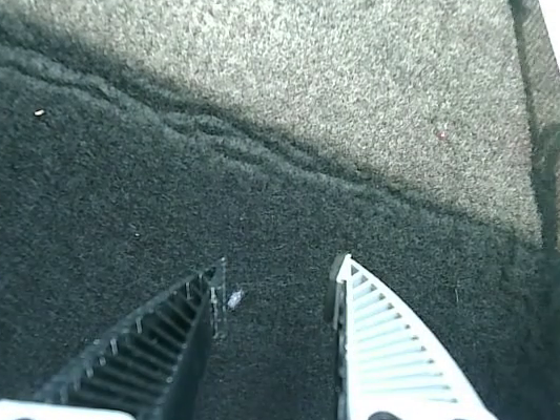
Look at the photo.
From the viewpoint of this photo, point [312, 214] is 18 cm away.
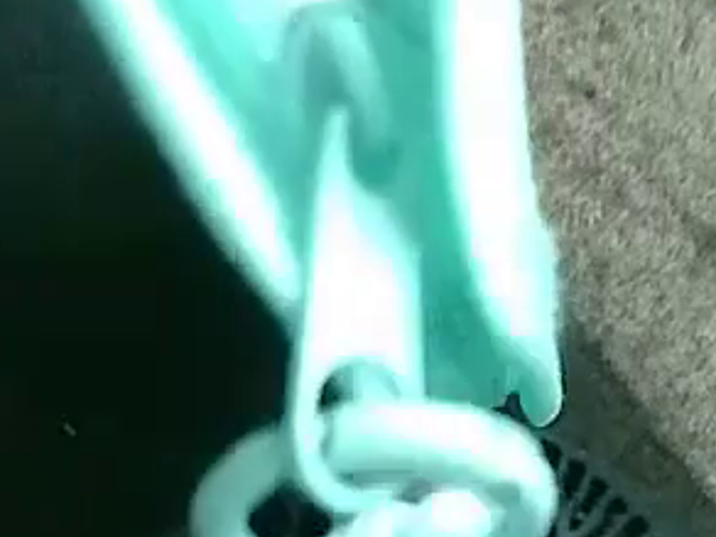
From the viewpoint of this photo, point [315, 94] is 12 cm away.
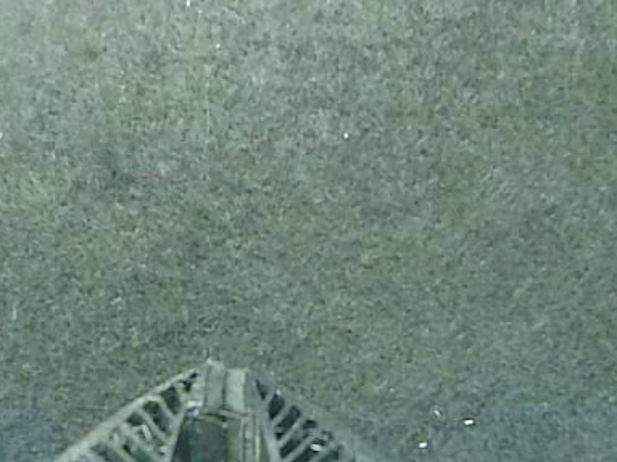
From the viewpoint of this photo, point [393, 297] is 14 cm away.
